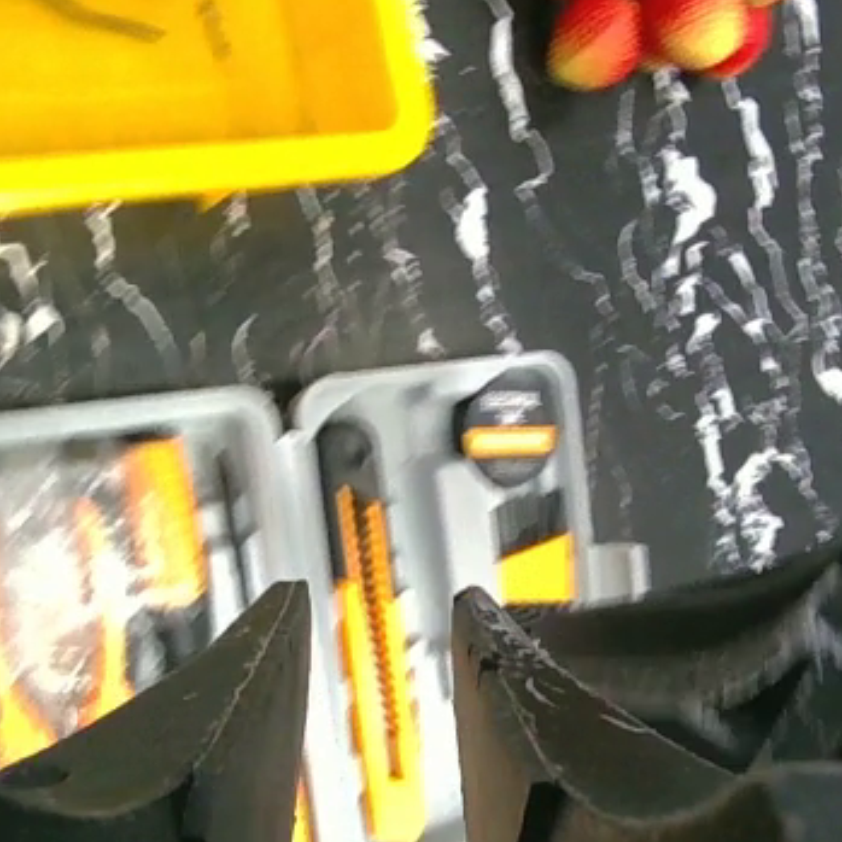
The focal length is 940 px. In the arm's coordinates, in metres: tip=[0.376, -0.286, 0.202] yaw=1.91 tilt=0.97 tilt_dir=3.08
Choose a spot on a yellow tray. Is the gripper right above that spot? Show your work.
Yellow tray: at (61, 114)
Where the gripper would land: (117, 543)
Offset right in the picture ≈ -0.015 m
Offset up in the picture ≈ 0.137 m
Picture right, in the arm's axes = (cos(yaw), sin(yaw)) = (cos(1.91), sin(1.91)) = (-0.333, 0.943)
Picture up, in the arm's axes = (-sin(yaw), cos(yaw)) = (-0.943, -0.333)
Move = offset right * picture right + offset up * picture up = -0.015 * (-0.333, 0.943) + 0.137 * (-0.943, -0.333) = (-0.124, -0.060) m
Target = tip + move = (0.376, -0.286) + (-0.124, -0.060) = (0.252, -0.346) m
Length of the move = sqrt((-0.124)^2 + (-0.060)^2) = 0.138 m
Lined up (within 0.02 m)? 0.138 >= 0.02, so no
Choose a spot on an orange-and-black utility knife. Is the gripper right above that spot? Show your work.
Orange-and-black utility knife: at (372, 640)
Where the gripper would land: (117, 543)
Offset right in the picture ≈ 0.093 m
Offset up in the picture ≈ -0.038 m
Picture right, in the arm's axes = (cos(yaw), sin(yaw)) = (cos(1.91), sin(1.91)) = (-0.333, 0.943)
Picture up, in the arm's axes = (-sin(yaw), cos(yaw)) = (-0.943, -0.333)
Move = offset right * picture right + offset up * picture up = 0.093 * (-0.333, 0.943) + (-0.038) * (-0.943, -0.333) = (0.005, 0.100) m
Target = tip + move = (0.376, -0.286) + (0.005, 0.100) = (0.381, -0.186) m
Length of the move = sqrt(0.005^2 + 0.100^2) = 0.100 m
Lined up (within 0.02 m)? 0.100 >= 0.02, so no
